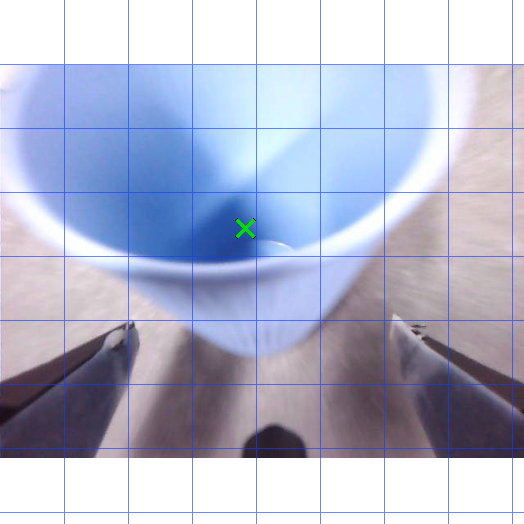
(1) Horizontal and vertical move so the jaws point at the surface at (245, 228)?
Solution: 10 mm to the left and 26 mm up.
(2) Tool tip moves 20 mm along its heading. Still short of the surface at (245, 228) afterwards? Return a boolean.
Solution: True
